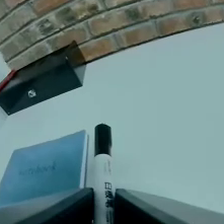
> Taking 710 millimetres as the threshold, is the spot at pixel 24,50 beyond it from the camera? Return JSON.
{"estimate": false}
> Straight-line distance, the notebook at pixel 37,165 to the marker at pixel 105,206, in mm? Return JSON.
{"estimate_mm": 131}
> Report the depth value at the notebook at pixel 37,165. Give it in mm. Return JSON.
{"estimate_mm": 191}
> The spot at pixel 215,27 to the spot at pixel 24,50, how far, in mm? Return JSON.
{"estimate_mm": 578}
> Depth to the marker at pixel 105,206, please. Give it in mm. Return JSON.
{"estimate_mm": 104}
> Which one's further back, the spot at pixel 215,27 or the spot at pixel 22,132? Return JSON.
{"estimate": "spot at pixel 215,27"}
